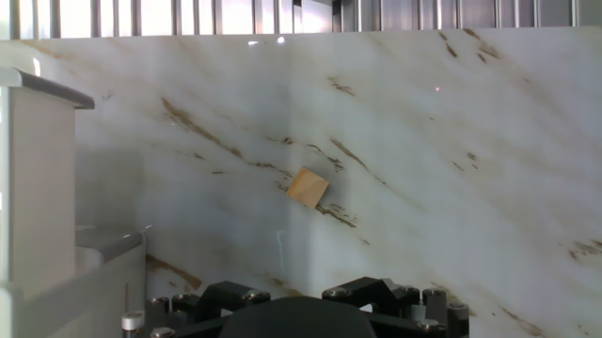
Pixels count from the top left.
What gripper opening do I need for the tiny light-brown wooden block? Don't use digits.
Three centimetres
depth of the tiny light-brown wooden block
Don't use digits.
Thirty-nine centimetres
